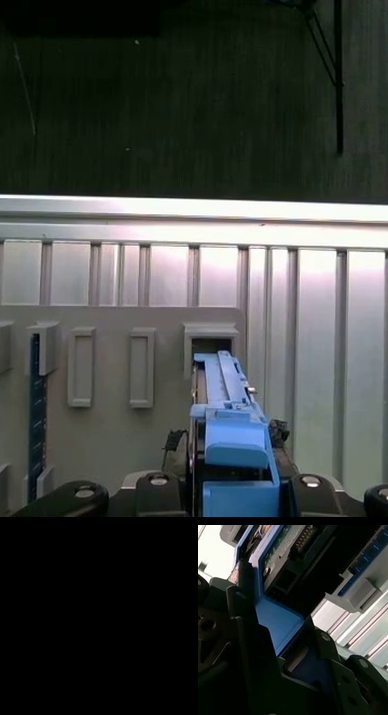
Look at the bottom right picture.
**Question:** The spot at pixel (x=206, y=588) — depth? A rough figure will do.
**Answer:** Approximately 11cm.

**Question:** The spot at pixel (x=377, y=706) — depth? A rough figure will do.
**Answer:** Approximately 11cm.

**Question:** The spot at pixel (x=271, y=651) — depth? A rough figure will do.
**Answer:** Approximately 9cm.

